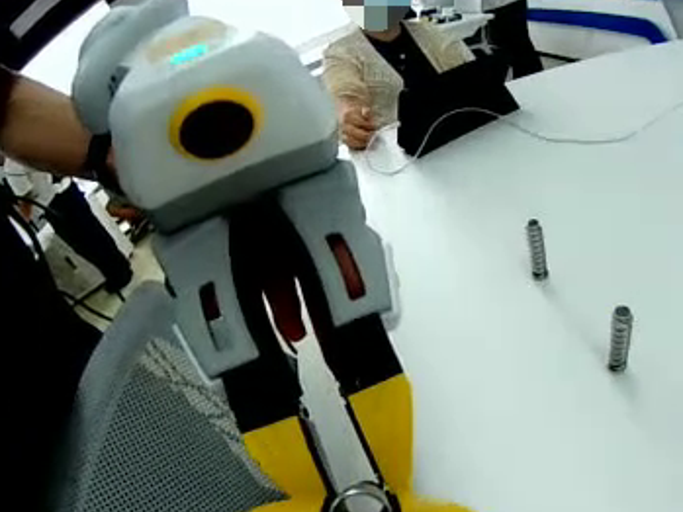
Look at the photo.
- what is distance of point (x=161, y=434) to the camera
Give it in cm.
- Approx. 26 centimetres.
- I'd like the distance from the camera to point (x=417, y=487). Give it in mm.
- Approx. 237 millimetres.
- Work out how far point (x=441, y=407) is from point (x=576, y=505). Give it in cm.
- Approx. 12 centimetres.
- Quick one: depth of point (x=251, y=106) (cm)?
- Approx. 11 centimetres.
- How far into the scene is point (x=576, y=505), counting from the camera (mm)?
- Approx. 181 millimetres.
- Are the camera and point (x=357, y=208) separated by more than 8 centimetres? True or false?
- True.
